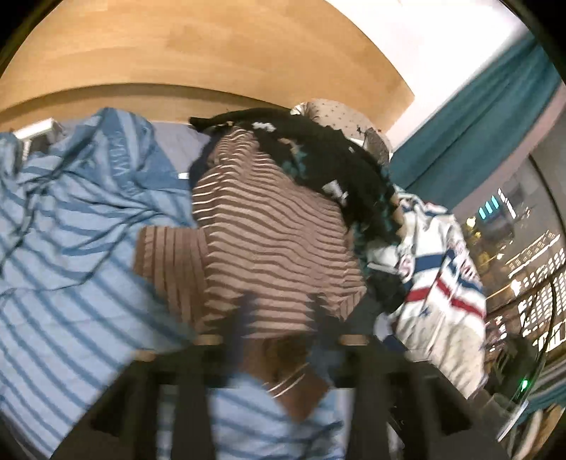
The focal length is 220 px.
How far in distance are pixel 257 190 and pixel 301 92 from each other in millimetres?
410

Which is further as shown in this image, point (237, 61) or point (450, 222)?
point (450, 222)

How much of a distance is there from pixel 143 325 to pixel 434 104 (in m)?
1.202

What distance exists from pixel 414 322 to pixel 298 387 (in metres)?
0.353

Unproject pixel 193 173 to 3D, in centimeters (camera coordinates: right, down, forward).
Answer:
(-16.1, -13.0, 37.5)

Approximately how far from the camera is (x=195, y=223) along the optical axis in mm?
327

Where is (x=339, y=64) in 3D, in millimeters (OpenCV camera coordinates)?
(172, -512, 454)

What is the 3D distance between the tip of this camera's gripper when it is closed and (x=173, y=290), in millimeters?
177

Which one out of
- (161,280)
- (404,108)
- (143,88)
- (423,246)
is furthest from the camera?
(404,108)

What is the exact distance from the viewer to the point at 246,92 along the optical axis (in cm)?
45.6

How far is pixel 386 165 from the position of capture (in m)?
0.592

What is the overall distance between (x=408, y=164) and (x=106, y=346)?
1144 millimetres

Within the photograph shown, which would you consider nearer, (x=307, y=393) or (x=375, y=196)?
(x=307, y=393)

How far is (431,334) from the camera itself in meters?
0.412

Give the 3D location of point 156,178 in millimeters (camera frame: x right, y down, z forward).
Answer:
(-220, -116, 335)

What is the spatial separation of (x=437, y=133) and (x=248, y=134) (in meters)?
0.856

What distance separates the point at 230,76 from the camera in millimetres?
396

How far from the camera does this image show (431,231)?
0.512m

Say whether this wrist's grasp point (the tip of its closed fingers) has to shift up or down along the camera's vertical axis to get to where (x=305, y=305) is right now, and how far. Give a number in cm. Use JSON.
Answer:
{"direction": "down", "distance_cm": 5.6}

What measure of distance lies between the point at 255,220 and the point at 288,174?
118 millimetres

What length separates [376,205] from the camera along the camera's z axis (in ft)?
1.394

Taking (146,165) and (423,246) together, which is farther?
(423,246)

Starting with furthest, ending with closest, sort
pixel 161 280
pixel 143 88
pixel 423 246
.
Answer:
pixel 423 246
pixel 143 88
pixel 161 280

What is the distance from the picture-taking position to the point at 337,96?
22.58 inches

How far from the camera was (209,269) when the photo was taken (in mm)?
259

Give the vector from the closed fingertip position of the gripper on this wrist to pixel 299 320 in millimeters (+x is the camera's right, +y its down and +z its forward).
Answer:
(30, 75, 169)

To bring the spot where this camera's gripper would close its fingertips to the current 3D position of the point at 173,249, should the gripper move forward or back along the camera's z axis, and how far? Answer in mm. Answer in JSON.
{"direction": "forward", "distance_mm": 125}
